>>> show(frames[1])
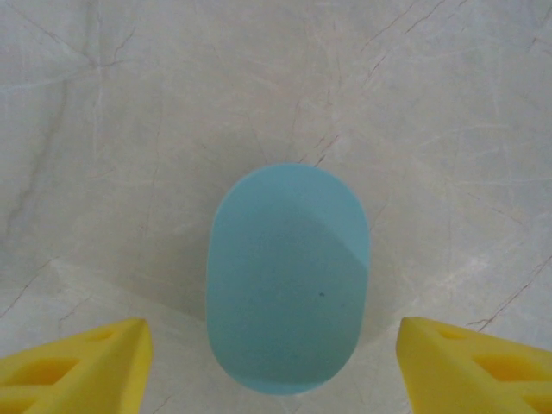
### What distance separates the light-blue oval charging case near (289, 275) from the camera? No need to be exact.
Approximately 84 millimetres

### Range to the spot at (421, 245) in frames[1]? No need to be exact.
Approximately 110 millimetres

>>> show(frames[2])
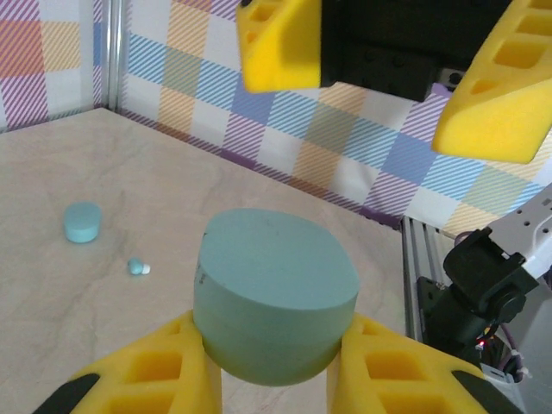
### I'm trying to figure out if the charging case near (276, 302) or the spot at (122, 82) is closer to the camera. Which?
The charging case near (276, 302)

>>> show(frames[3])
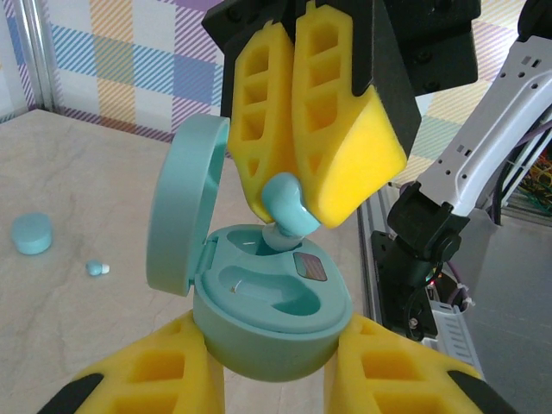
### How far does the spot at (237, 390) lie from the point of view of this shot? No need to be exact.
Approximately 333 millimetres

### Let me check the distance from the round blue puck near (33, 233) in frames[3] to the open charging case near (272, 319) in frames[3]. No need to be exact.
Approximately 451 millimetres

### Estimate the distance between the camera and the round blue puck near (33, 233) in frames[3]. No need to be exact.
Approximately 411 millimetres

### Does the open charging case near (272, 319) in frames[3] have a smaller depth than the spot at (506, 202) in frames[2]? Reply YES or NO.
YES

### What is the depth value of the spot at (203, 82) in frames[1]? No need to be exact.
Approximately 100 millimetres

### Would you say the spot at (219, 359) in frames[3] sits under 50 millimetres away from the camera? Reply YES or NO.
NO

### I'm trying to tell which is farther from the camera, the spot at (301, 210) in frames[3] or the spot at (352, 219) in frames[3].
The spot at (352, 219) in frames[3]

